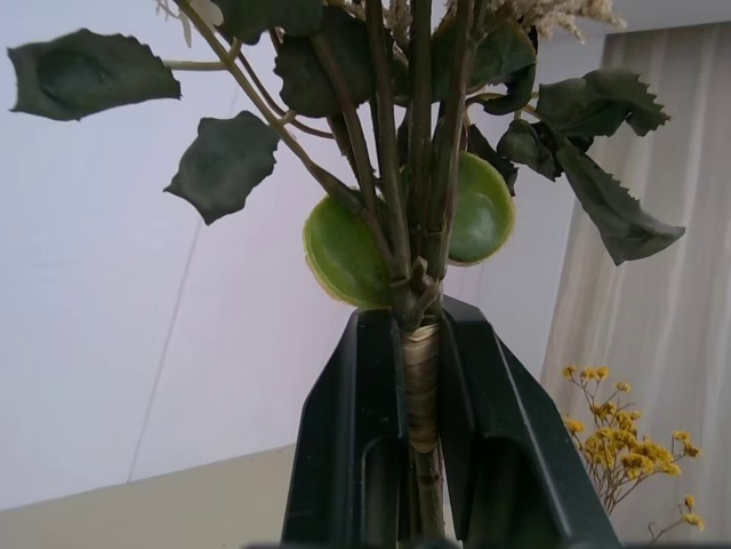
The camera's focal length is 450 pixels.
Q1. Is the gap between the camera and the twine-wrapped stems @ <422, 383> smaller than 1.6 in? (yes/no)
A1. No.

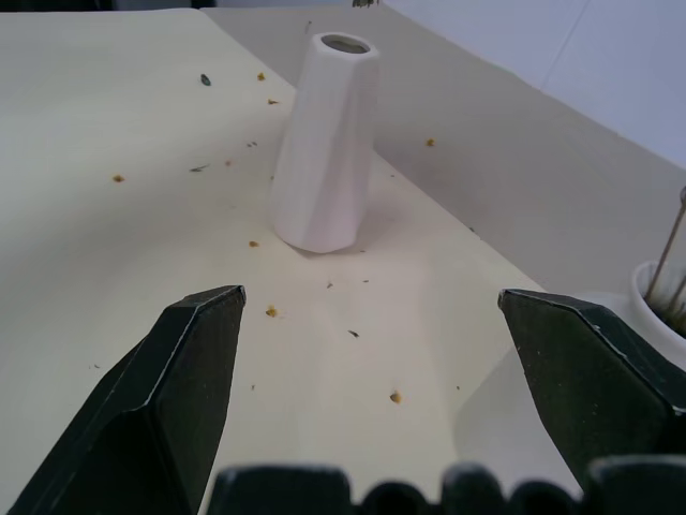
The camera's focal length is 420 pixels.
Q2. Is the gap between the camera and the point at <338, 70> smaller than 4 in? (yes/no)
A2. No.

